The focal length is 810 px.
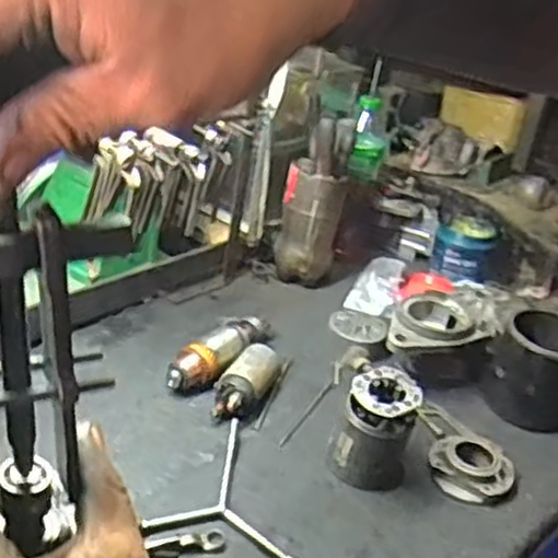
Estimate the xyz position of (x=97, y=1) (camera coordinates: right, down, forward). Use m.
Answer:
(-0.053, -0.082, 0.232)

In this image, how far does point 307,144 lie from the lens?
1281 mm

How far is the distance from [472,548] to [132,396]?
0.41 metres

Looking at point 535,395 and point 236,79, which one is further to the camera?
point 535,395

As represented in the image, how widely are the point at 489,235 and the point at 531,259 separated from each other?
0.373 feet

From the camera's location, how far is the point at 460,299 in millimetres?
1120

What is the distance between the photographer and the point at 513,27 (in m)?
0.33

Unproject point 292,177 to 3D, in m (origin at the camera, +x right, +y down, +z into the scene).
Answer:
(0.017, -0.152, 1.224)

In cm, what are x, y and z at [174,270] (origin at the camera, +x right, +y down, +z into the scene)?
(-16.1, -1.3, 122.9)

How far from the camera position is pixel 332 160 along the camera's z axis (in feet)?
3.86

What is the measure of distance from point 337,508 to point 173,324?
39.1 centimetres

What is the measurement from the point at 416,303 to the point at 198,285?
12.93 inches

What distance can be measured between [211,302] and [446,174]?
51.2cm

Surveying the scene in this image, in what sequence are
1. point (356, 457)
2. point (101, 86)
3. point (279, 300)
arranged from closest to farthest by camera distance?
point (101, 86) → point (356, 457) → point (279, 300)

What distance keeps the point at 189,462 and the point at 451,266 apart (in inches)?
22.97

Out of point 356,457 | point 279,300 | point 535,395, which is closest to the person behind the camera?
point 356,457

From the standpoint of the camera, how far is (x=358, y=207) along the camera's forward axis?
137.3 cm

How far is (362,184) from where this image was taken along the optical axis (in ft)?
4.45

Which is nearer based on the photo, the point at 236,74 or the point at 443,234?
the point at 236,74

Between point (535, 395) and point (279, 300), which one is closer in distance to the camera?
point (535, 395)

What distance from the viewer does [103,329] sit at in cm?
109.8

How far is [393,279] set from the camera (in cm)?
129.3

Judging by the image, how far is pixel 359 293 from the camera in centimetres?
126.9
